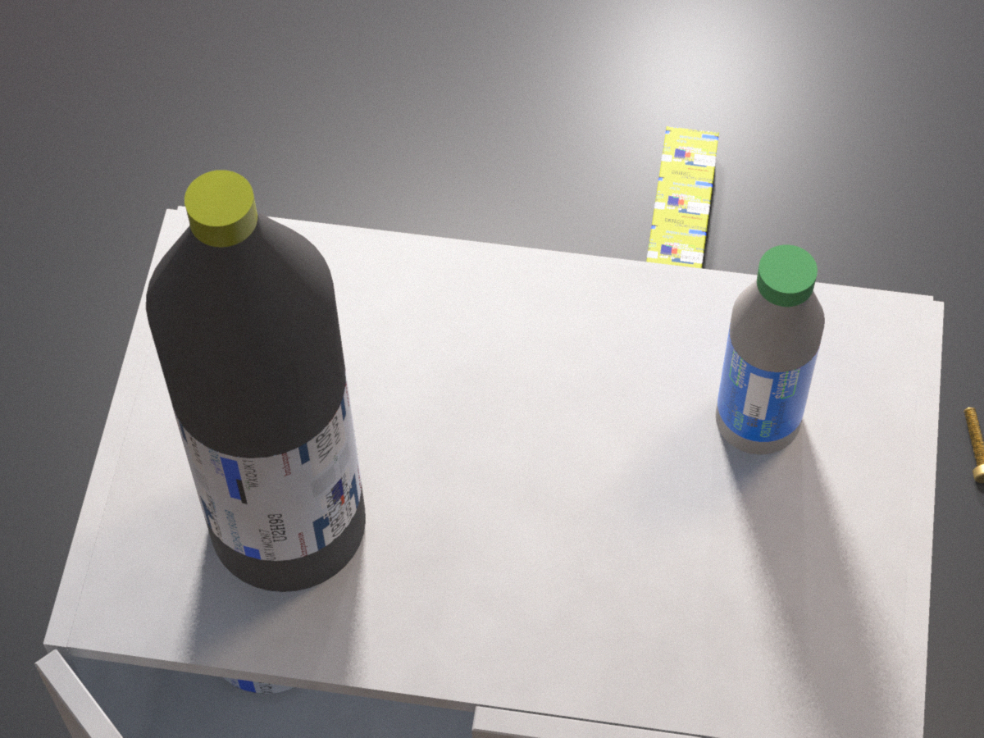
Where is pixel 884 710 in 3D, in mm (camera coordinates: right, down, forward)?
(209, 182, 1102)

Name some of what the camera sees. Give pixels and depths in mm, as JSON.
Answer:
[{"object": "bottle", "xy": [259, 389], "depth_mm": 953}, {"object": "box", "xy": [683, 198], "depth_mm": 1807}]

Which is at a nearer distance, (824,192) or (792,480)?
(792,480)

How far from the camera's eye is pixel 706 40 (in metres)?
1.947

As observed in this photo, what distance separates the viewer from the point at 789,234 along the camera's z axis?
72.16 inches

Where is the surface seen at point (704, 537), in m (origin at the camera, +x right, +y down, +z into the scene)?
(0.119, 0.094, 1.155)

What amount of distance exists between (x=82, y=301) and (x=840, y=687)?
91.3 cm

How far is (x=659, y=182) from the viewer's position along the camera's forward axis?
5.957 ft

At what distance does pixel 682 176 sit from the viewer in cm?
181.9

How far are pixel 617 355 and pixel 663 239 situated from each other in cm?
58.1

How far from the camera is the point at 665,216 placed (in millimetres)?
1797

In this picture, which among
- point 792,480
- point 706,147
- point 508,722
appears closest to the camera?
point 508,722

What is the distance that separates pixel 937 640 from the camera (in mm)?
1632

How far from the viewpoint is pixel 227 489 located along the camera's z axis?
104.4 centimetres

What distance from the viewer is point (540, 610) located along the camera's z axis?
1134 mm

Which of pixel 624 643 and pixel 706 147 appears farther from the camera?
pixel 706 147

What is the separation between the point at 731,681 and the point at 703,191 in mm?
772

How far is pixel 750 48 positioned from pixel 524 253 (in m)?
0.758
